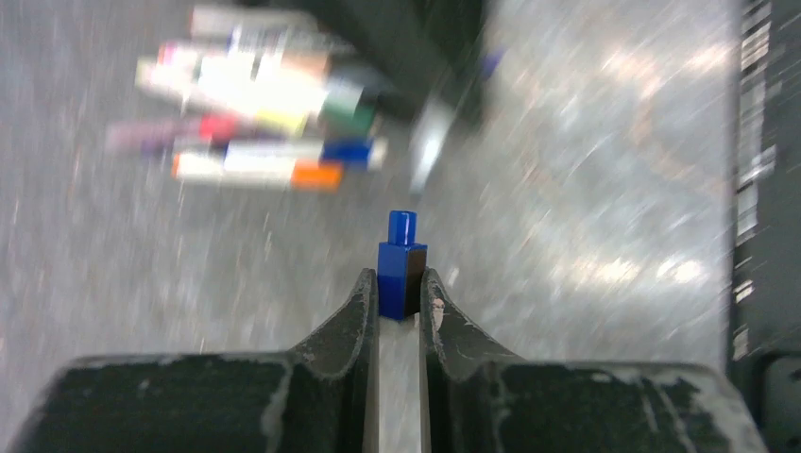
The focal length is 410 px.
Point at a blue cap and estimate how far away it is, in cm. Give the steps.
Pixel: (401, 217)
Edges: (401, 245), (403, 211)
Apparent size = sqrt((403 - 401)^2 + (245 - 211)^2) = 34 px
Real size: about 1.1 cm
Depth = focal length * real size / apparent size = 410 * 1.1 / 34 = 13.3 cm
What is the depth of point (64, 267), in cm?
32.5
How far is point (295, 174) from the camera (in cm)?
27.1
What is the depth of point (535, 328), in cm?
26.0
